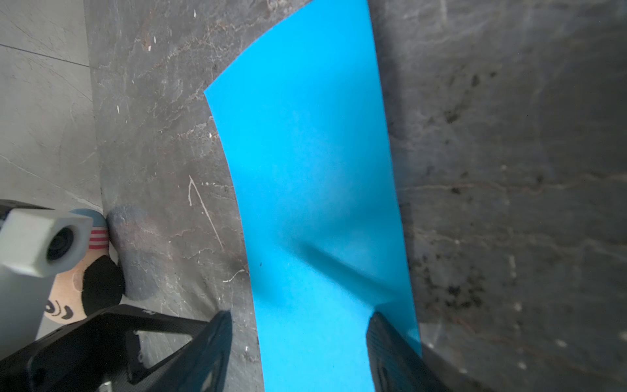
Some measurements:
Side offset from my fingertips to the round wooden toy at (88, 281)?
About 31.4 centimeters left, I think.

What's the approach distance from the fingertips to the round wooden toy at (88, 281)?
18.2 centimeters forward.

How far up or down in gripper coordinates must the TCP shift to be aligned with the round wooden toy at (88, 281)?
Shift 16.7 centimeters down.

